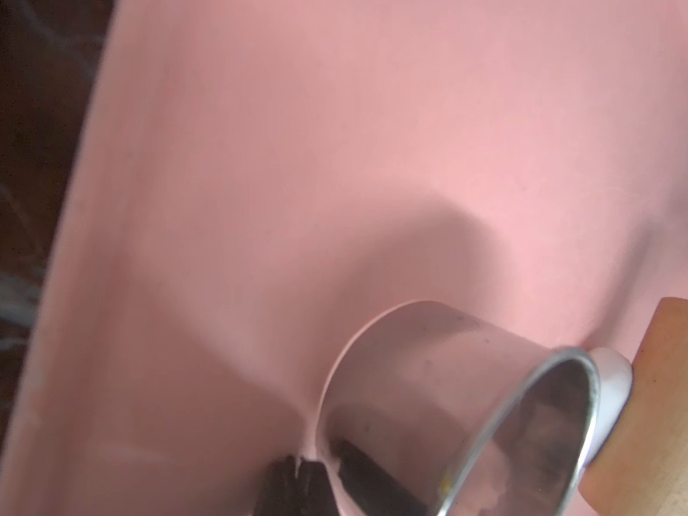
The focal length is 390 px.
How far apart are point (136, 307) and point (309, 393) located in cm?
4.7

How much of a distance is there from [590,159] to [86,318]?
0.516 ft

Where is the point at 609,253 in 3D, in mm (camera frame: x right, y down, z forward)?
(112, -1, 185)

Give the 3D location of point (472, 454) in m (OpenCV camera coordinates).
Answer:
(0.022, 0.032, 0.072)

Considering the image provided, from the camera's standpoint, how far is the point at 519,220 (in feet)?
0.42

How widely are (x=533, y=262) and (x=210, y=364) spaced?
4.46 inches

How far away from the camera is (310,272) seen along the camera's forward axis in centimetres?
8.5

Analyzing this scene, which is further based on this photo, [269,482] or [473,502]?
[473,502]

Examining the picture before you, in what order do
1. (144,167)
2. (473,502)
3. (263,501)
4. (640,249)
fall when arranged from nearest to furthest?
(144,167) < (263,501) < (473,502) < (640,249)

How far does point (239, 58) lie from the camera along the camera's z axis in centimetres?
6.2

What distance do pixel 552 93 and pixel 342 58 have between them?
0.245 ft

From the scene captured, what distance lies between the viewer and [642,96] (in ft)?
0.52

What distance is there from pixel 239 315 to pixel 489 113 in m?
0.08

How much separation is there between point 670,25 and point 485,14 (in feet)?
0.36

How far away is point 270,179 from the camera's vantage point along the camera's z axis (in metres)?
0.07

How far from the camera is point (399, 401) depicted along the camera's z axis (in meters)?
0.08

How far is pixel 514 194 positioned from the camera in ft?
0.40

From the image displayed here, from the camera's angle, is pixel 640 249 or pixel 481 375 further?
pixel 640 249

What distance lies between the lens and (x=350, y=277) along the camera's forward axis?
0.303 feet

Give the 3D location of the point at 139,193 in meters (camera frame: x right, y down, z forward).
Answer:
(-0.032, -0.009, 0.058)

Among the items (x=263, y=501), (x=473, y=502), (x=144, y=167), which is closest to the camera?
(x=144, y=167)

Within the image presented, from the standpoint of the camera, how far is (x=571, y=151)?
13.6 centimetres

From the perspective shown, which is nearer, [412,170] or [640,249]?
[412,170]
